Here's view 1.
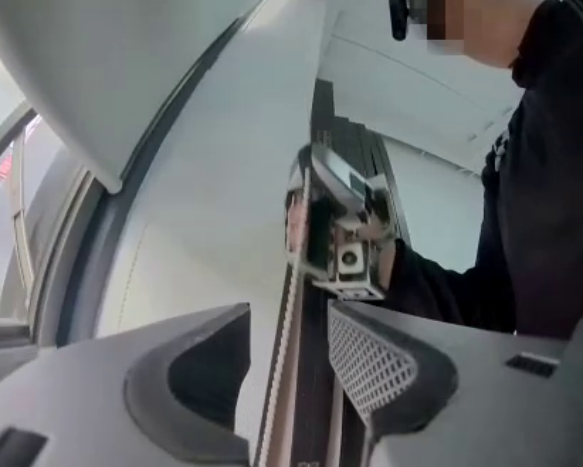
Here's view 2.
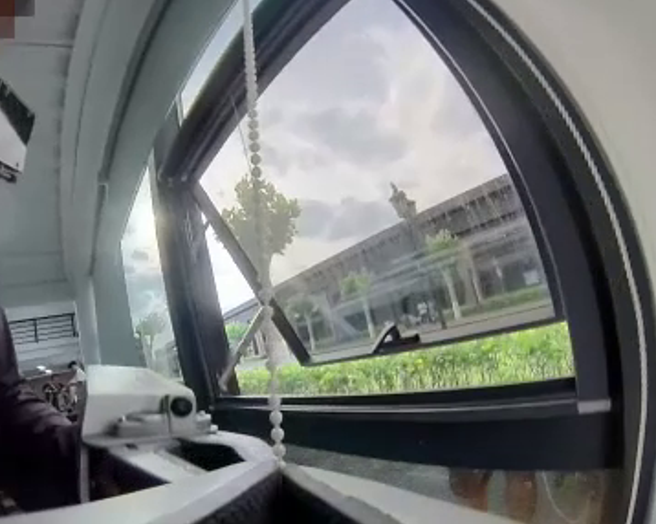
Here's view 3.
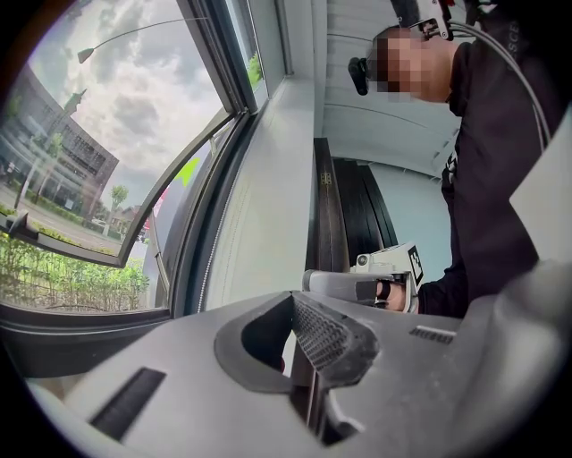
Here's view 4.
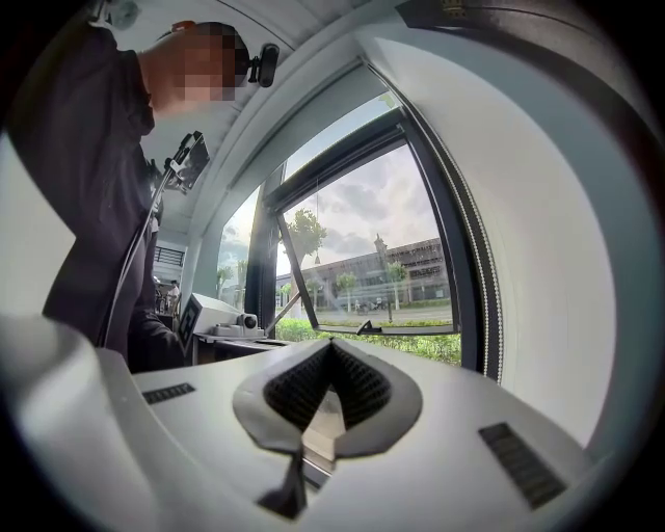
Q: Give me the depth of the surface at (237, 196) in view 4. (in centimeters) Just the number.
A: 132.1
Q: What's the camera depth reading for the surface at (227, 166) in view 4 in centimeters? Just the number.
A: 136.8
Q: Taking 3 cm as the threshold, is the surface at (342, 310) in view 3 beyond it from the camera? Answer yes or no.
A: Yes.
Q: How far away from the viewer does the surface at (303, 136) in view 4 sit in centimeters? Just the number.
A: 73.6
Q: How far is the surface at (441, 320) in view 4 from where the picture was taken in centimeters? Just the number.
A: 55.7
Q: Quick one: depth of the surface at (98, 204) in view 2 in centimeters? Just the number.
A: 171.9
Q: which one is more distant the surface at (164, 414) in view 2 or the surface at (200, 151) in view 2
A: surface at (200, 151) in view 2
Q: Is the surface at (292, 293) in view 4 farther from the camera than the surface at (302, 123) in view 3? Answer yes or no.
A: Yes.
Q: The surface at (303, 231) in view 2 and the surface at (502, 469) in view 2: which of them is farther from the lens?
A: surface at (303, 231) in view 2
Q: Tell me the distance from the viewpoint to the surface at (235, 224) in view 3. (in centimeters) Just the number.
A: 35.4
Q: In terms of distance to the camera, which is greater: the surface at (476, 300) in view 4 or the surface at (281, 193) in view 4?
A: surface at (281, 193) in view 4
